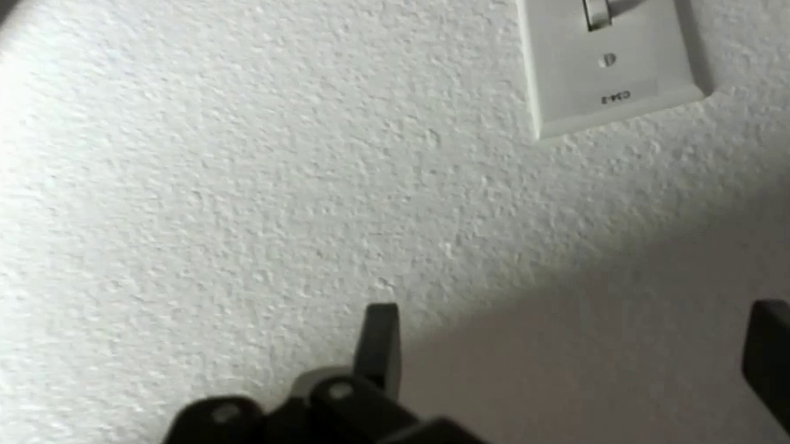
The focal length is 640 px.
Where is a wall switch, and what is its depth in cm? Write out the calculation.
Position in the image: (607, 40)
Edges: (523, 44), (696, 22)
Apparent size = sqrt((696 - 523)^2 + (44 - 22)^2) = 174 px
Physical size: about 7.6 cm
Depth = focal length * physical size / apparent size = 640 * 7.6 / 174 = 28.0 cm
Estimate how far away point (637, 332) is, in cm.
24.3
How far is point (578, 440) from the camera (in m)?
0.235
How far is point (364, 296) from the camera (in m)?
0.285
